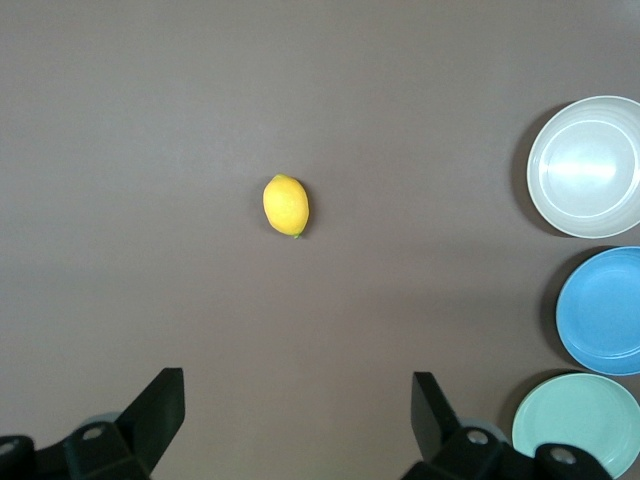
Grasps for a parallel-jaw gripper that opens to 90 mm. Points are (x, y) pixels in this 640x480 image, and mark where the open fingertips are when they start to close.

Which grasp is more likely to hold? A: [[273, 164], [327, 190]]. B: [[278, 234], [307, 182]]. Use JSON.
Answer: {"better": "B", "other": "slips"}

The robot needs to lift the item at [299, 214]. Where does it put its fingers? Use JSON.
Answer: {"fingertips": [[261, 193], [313, 216]]}

